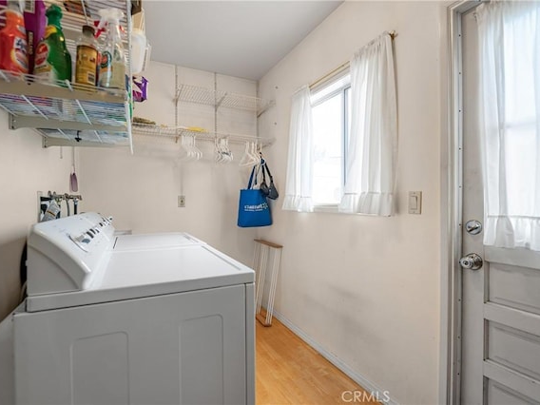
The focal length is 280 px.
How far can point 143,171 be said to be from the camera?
9.27 feet

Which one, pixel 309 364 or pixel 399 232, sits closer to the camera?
pixel 399 232

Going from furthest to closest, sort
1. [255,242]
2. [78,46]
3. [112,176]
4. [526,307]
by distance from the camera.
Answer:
[255,242] → [112,176] → [526,307] → [78,46]

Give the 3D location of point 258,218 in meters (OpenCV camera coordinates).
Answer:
(-0.12, 0.16, 2.86)

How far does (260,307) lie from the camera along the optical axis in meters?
3.20

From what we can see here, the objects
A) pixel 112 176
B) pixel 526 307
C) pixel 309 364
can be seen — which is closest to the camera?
pixel 526 307

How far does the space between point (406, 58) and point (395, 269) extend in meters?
1.20

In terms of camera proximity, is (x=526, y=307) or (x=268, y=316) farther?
(x=268, y=316)

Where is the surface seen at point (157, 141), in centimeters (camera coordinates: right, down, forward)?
(-115, -63, 289)

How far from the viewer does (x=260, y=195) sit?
287 centimetres

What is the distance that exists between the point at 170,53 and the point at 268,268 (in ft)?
7.88

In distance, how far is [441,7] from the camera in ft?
4.41

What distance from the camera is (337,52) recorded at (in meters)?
2.07

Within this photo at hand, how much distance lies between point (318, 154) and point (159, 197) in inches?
65.3

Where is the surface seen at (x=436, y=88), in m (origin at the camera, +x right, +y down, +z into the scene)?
(0.84, -0.57, 1.38)

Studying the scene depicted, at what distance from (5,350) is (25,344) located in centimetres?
5

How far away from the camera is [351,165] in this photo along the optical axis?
5.98 ft

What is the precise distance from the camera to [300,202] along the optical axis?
237 cm

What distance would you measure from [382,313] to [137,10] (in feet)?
6.63

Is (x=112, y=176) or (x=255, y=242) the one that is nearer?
(x=112, y=176)

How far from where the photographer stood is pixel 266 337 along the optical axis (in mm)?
2562

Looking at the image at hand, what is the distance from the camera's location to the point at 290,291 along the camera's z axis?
272 cm

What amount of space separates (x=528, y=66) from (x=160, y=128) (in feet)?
8.57
